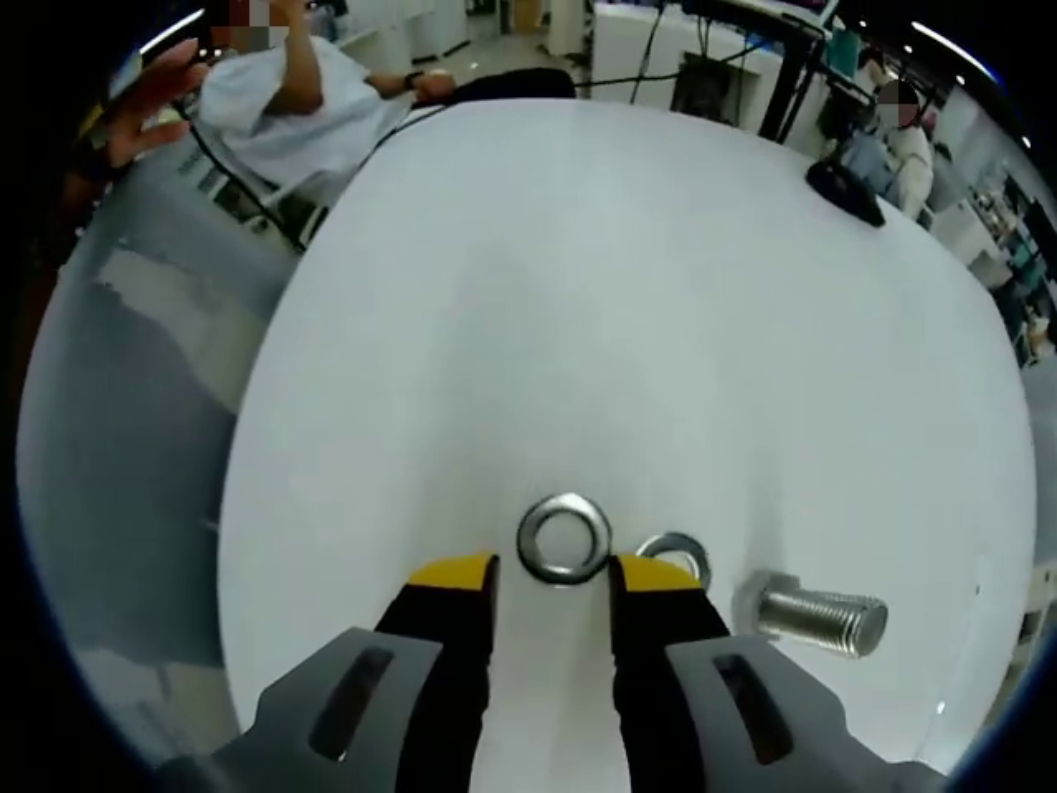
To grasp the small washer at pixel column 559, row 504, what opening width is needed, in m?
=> 0.03 m
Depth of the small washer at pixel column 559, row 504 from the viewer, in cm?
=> 13 cm
